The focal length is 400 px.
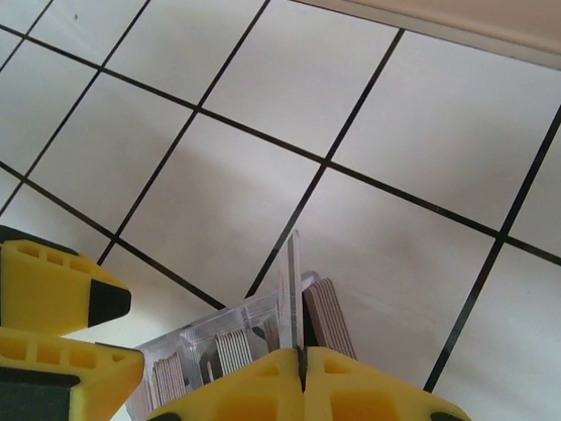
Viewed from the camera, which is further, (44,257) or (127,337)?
(127,337)

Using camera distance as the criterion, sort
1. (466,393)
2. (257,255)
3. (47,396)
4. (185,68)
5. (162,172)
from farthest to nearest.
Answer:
(185,68), (162,172), (257,255), (466,393), (47,396)

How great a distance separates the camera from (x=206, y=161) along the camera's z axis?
0.255m

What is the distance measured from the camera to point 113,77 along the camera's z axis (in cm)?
30.6

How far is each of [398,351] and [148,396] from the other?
0.114 m

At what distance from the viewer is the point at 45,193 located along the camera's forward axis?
0.286 metres

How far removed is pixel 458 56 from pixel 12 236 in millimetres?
255

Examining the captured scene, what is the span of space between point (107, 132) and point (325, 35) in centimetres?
16.5

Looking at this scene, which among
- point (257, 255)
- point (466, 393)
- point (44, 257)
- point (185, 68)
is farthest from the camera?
point (185, 68)

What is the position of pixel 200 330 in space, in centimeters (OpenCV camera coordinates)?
(-3.2, 4.8, 15.9)

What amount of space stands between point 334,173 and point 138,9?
22.0cm

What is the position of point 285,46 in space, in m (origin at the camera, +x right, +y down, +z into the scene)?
(0.003, -0.108, 0.267)

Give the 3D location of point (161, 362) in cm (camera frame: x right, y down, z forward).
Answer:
(-4.9, 6.3, 16.4)

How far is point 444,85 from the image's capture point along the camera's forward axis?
8.85 inches

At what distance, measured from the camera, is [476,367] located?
17.4cm

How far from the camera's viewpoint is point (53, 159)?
0.295 meters

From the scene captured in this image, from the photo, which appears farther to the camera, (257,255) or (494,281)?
(257,255)

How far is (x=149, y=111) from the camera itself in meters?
0.284

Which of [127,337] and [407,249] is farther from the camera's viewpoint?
[127,337]

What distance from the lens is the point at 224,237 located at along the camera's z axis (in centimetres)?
23.4

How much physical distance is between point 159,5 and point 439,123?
23.5 centimetres

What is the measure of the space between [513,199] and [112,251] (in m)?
0.232

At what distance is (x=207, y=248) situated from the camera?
9.23 inches
